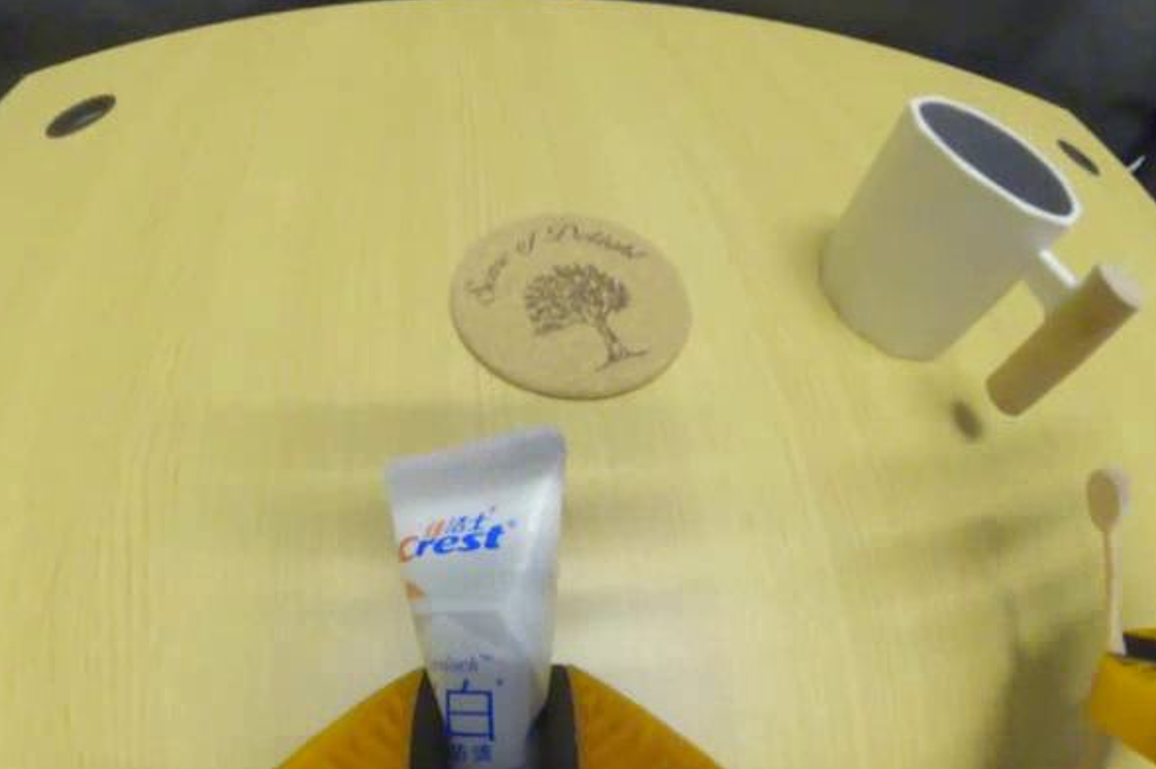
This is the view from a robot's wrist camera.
### If the photo is cropped starting at the lower edge, would the cup be removed before the white toothpaste tube? Format: JSON
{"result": "no"}

### Printed on a clear overhead transparency and flipped over, which side of the cup would the white toothpaste tube show up on, right or left? Format: JSON
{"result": "right"}

### Turned a quarter turn clockwise, would the cup sit above the white toothpaste tube in the picture? Format: JSON
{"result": "no"}

